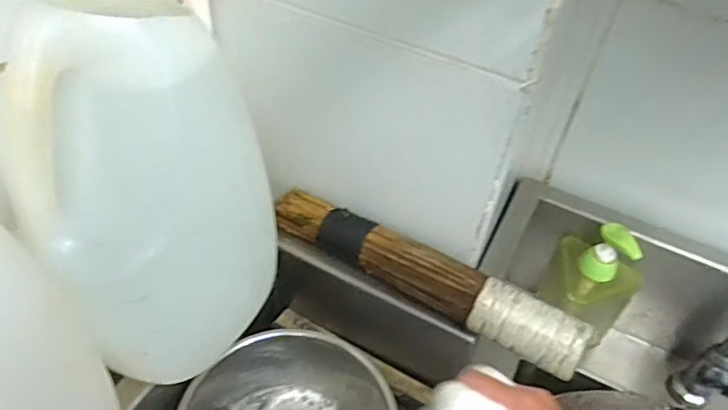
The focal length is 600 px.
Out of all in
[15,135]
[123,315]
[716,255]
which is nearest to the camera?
[15,135]

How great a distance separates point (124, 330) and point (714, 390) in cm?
61.6

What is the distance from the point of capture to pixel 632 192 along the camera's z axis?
2.206ft

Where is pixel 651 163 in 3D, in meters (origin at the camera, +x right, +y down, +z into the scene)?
(0.314, -0.045, 0.650)

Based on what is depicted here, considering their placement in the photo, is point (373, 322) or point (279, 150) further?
point (373, 322)

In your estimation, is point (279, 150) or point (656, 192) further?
point (656, 192)

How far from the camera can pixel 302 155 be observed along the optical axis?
1.828ft

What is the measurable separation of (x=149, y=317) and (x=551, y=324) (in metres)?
0.30

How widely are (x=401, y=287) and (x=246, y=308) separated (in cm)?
13.4

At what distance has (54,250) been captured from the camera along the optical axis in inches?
13.67

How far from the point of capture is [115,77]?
344 mm

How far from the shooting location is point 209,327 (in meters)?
0.45

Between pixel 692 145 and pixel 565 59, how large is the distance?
170 millimetres

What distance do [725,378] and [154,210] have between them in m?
0.59

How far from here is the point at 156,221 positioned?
1.244 feet

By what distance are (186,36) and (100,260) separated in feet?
0.47

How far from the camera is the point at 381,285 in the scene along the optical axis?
0.53 m

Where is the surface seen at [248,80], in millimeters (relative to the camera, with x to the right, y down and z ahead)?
(-101, -110, 525)

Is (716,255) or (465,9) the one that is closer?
(465,9)

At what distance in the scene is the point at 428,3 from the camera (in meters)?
0.43

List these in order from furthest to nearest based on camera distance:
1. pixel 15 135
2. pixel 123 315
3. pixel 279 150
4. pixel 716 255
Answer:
1. pixel 716 255
2. pixel 279 150
3. pixel 123 315
4. pixel 15 135

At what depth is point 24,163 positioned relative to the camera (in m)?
0.34

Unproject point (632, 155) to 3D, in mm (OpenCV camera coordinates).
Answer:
(295, -54, 653)
